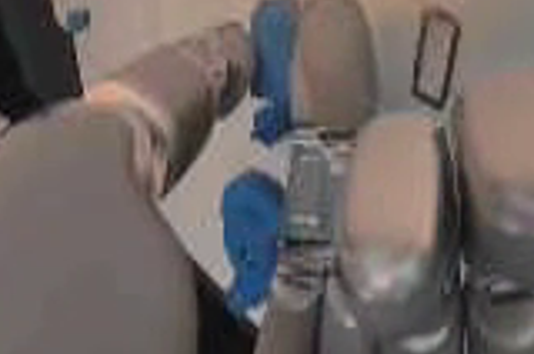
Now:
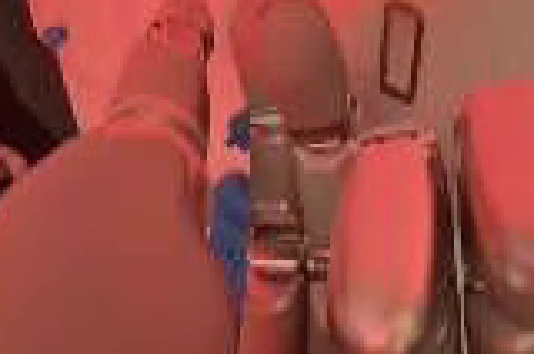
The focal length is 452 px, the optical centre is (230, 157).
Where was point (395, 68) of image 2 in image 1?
[428, 75]
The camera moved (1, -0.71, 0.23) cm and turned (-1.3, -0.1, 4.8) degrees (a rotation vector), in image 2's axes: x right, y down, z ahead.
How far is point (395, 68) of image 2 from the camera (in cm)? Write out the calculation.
Match in image 1: (428, 75)
Lens distortion: too large to triangulate
Depth ≈ 12.3 cm
